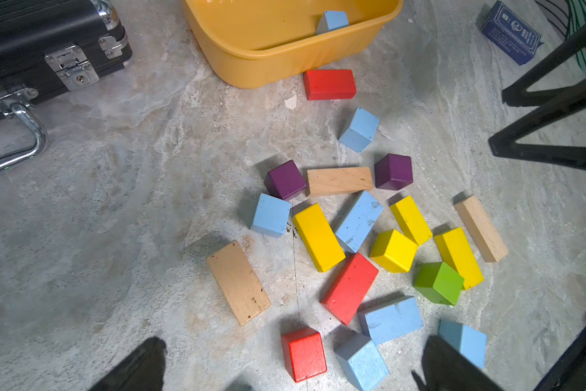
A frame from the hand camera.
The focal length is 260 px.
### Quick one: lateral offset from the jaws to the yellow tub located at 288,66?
0.004 m left

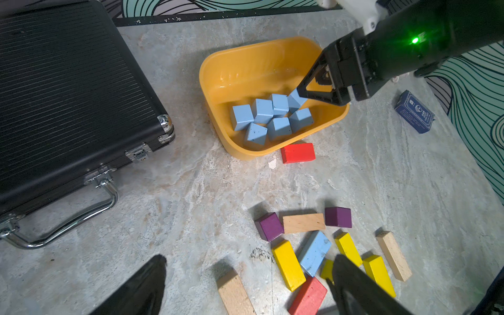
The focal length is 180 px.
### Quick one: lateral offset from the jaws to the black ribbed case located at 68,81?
0.210 m left

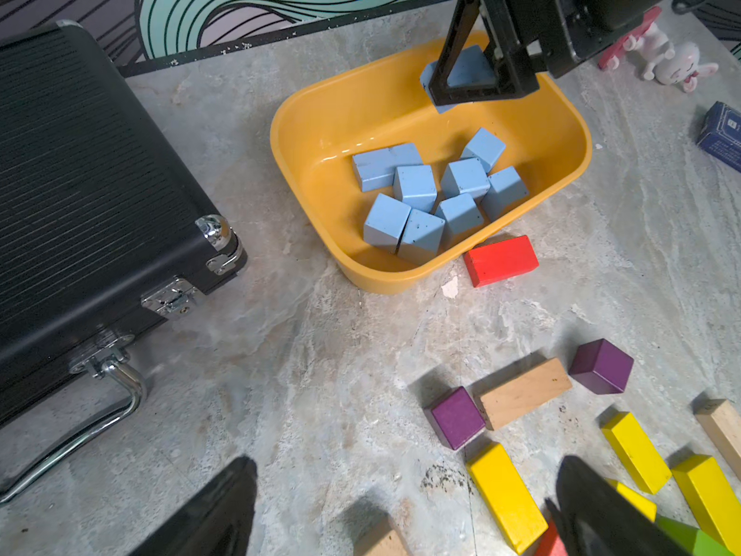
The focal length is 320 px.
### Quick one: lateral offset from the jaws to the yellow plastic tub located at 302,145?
0.088 m left

